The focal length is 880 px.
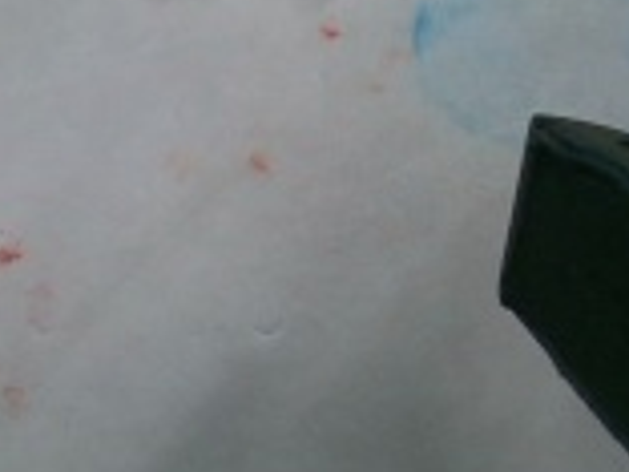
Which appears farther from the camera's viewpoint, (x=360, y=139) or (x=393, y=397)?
(x=360, y=139)

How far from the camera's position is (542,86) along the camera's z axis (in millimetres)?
147

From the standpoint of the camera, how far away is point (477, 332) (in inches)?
5.04

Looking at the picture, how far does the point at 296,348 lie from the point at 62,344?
1.46 inches

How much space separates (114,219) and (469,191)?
2.23 inches

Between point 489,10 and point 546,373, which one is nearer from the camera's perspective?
point 546,373

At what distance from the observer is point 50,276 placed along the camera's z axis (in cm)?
14.1

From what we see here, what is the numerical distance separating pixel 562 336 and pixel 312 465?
40 mm

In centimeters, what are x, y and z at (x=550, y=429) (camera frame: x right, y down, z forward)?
(2.9, 2.5, 12.0)

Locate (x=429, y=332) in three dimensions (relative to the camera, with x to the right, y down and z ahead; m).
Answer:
(0.015, 0.014, 0.129)

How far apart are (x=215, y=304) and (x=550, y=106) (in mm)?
60

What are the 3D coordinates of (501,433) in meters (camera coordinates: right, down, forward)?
(0.024, 0.026, 0.121)

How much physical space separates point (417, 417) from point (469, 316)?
1.6cm

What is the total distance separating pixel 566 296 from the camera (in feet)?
0.322

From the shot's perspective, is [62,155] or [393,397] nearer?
[393,397]

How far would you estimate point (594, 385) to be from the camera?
95 millimetres

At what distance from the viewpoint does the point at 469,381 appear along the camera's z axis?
12.5 cm

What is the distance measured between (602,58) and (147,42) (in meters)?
0.078

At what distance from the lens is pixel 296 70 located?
0.155 m

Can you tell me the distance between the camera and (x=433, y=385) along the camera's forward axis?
0.125 m

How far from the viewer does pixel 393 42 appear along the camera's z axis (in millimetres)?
155
